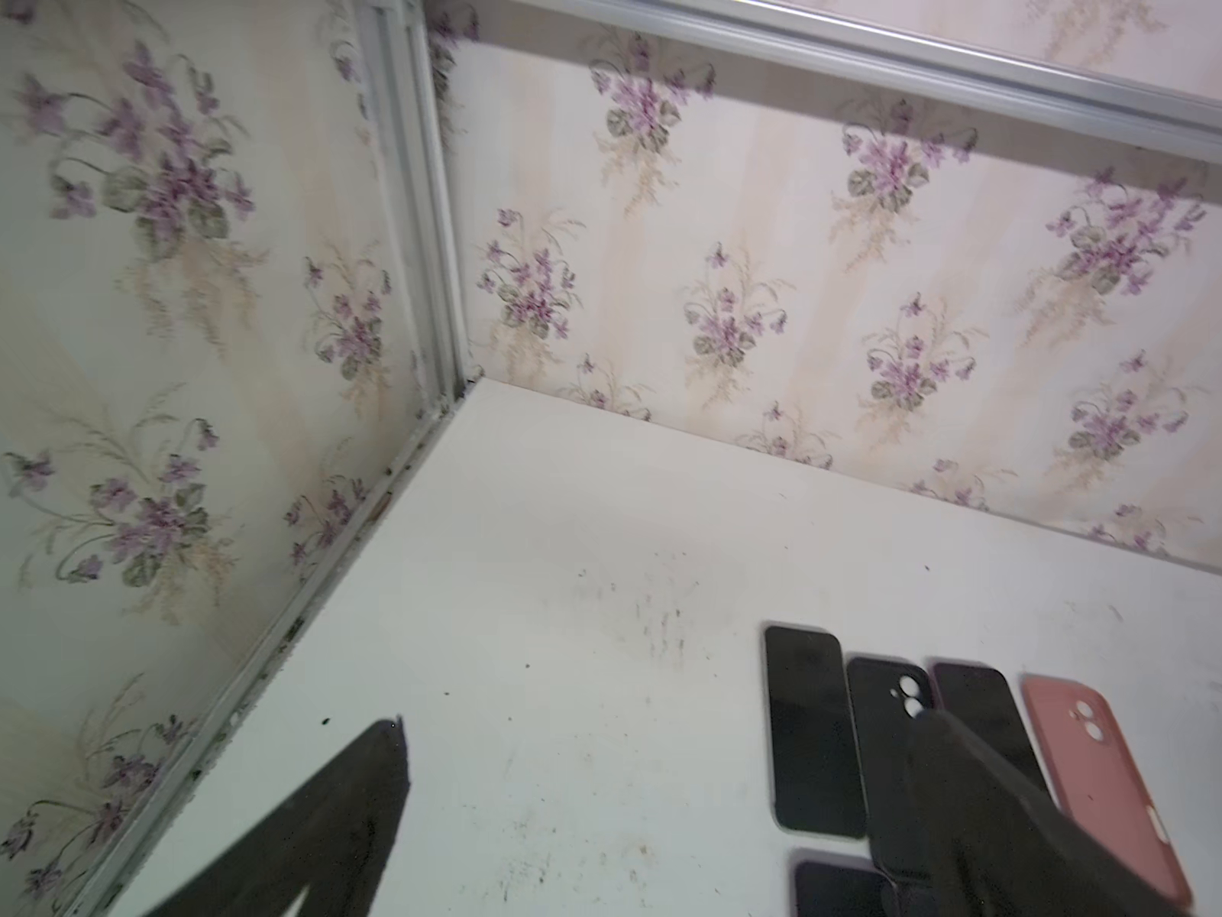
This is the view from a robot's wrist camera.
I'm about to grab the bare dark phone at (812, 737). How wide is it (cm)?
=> Around 6.9 cm.
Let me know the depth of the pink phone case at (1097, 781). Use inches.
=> Around 16.9 in.
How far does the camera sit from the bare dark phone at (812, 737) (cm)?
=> Around 41.1 cm.
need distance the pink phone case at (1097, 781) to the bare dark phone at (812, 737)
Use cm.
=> Around 24.7 cm.
